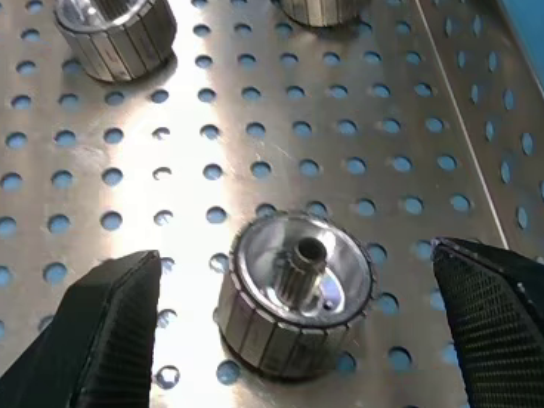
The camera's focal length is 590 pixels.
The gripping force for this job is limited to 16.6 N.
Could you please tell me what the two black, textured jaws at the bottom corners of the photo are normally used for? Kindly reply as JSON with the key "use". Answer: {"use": "gripping and holding objects"}
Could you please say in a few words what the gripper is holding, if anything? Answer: Nothing; the jaws are open.
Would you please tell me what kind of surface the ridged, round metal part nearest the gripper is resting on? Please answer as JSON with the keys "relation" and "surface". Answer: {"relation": "on", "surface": "perforated metal sheet"}
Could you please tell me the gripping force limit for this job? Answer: The gripping force limit is 16.6 N.
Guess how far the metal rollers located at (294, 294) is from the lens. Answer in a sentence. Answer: The depth of the metal rollers located at (294, 294) is 13.0 centimetres.
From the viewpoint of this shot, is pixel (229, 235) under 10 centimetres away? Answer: Nope.
